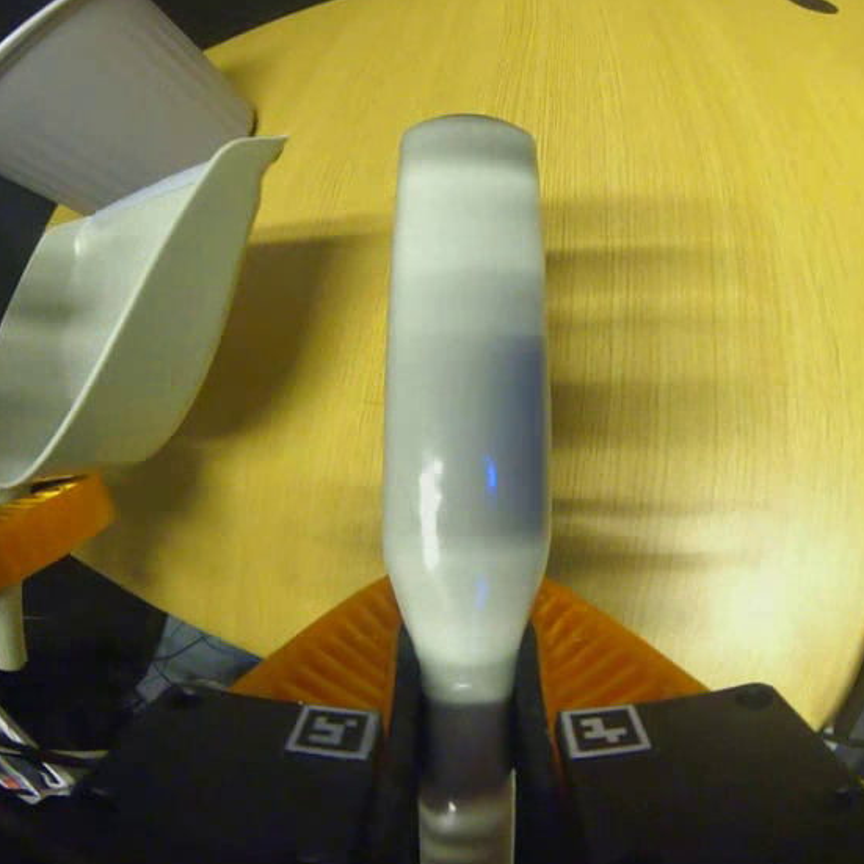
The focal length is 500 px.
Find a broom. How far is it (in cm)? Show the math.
Position in the image: (466, 373)
Opposite edges: (381, 526), (548, 526)
Size in the image = 548 - 381 = 167 px
Real size ≈ 3.4 cm
Depth = focal length · real size / size in the image = 500 · 3.4 / 167 = 10.2 cm
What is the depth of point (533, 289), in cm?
10.8
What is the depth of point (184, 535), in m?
0.271
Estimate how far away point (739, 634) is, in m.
0.167
